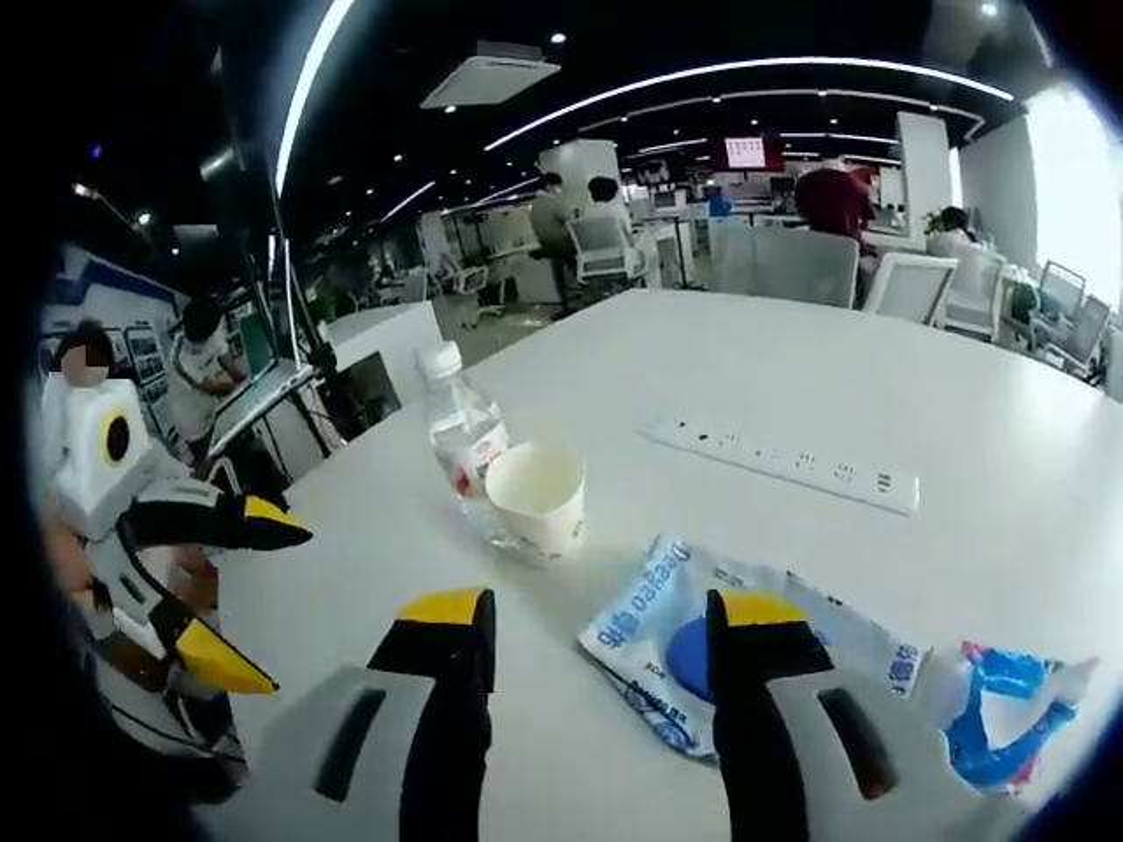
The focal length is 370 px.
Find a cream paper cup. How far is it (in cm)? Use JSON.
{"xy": [536, 481], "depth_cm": 26.2}
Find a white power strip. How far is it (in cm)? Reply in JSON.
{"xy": [879, 486], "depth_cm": 27.8}
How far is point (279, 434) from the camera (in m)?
1.328
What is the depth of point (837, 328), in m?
0.603
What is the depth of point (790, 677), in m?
0.058
